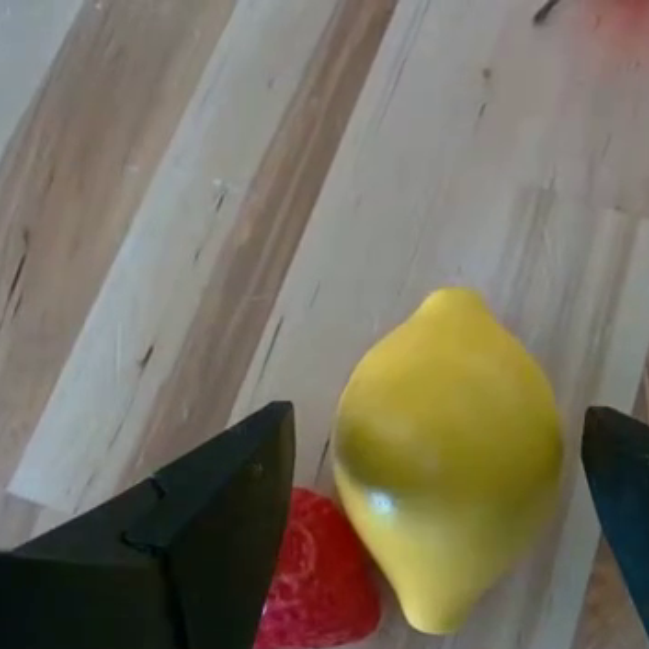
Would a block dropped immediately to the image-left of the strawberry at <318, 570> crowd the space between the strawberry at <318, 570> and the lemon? No
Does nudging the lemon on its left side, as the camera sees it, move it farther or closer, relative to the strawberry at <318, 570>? Farther
